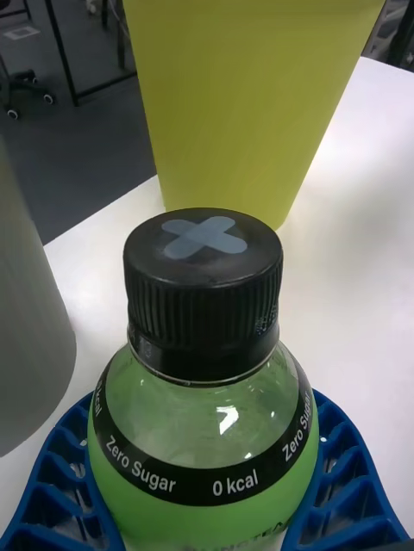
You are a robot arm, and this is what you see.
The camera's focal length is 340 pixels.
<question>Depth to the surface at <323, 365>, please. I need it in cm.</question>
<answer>29.5</answer>
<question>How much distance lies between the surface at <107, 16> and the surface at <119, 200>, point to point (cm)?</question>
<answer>277.3</answer>
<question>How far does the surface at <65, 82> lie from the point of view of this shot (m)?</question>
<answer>2.056</answer>
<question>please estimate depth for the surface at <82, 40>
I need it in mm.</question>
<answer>2334</answer>
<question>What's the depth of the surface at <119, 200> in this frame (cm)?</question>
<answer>41.0</answer>
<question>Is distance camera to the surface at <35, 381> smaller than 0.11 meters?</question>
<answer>no</answer>
